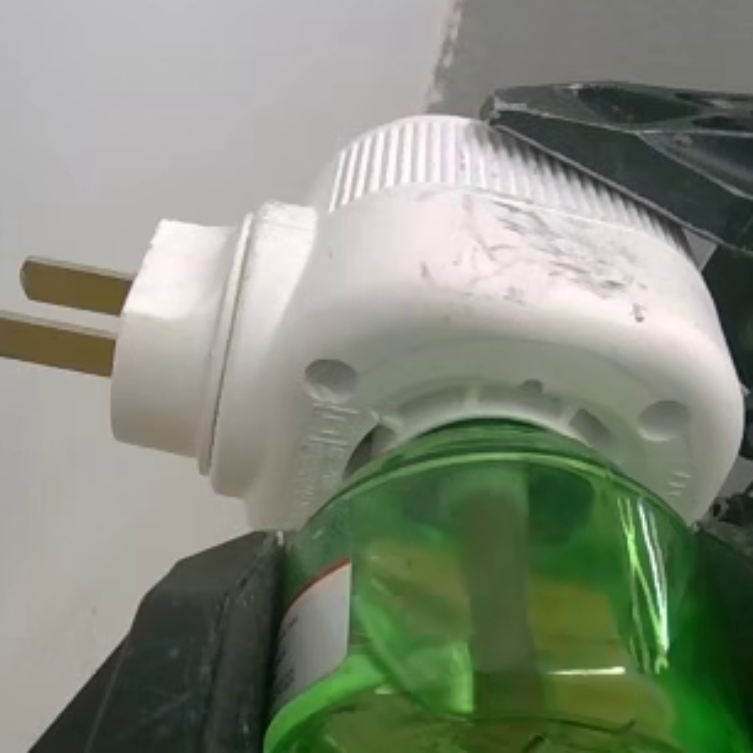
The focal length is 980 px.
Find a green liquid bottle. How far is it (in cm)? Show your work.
Position in the image: (505, 734)
Edge pixels: (279, 666), (724, 666)
Size in the image = 724 - 279 = 445 px
True size: about 3.5 cm
Distance from the camera = focal length * true size / size in the image = 980 * 3.5 / 445 = 7.7 cm
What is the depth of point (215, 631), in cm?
7.3
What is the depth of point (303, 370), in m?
0.095
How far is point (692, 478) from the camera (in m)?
0.103
